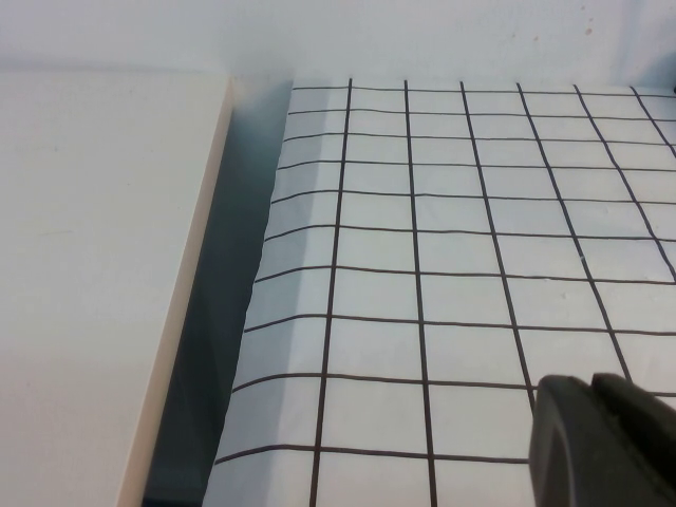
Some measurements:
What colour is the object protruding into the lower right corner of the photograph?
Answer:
Dark grey to black
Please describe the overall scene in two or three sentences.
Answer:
The photograph shows a white surface crossed by dark lines, with a plain, pale panel to its left and a dark, narrow gap between the two. A pale wall-like surface runs along the top of the view. Part of a dark gripper is visible in the lower right corner.
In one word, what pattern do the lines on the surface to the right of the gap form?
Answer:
Grid
How far does the camera sit from the pale beige slab seen at (94, 264)?
Answer:
398 mm
